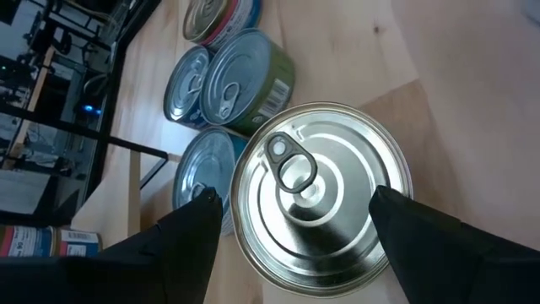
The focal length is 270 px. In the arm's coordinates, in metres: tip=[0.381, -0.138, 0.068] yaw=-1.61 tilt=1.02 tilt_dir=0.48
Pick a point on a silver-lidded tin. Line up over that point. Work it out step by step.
Silver-lidded tin: at (321, 198)
Where the gripper would land: (321, 212)
Offset right in the image ≈ 0.001 m
Offset up in the image ≈ 0.005 m
Image right, in the arm's axes = (cos(yaw), sin(yaw)) = (cos(-1.61), sin(-1.61)) = (-0.039, -0.999)
Image up, in the arm's axes = (-sin(yaw), cos(yaw)) = (0.999, -0.039)
Move = offset right * image right + offset up * image up = 0.001 * (-0.039, -0.999) + 0.005 * (0.999, -0.039) = (0.005, -0.001) m
Target = tip + move = (0.381, -0.138) + (0.005, -0.001) = (0.386, -0.139) m
Length of the move = sqrt(0.005^2 + (-0.001)^2) = 0.005 m
Already lined up (within 0.02 m)? 0.005 < 0.02, so yes
